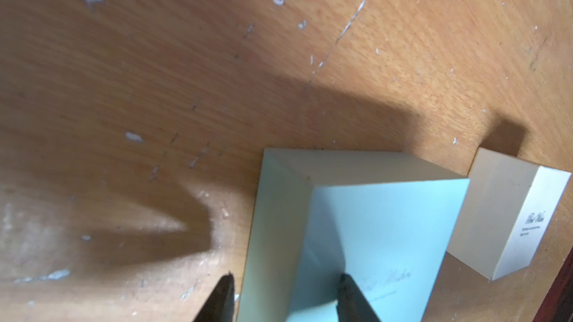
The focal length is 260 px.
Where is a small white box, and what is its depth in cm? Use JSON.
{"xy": [515, 190], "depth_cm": 17.6}
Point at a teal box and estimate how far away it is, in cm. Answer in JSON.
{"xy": [357, 213], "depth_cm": 8.9}
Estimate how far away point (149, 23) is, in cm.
7.6
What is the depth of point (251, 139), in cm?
10.3
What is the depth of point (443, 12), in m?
0.136
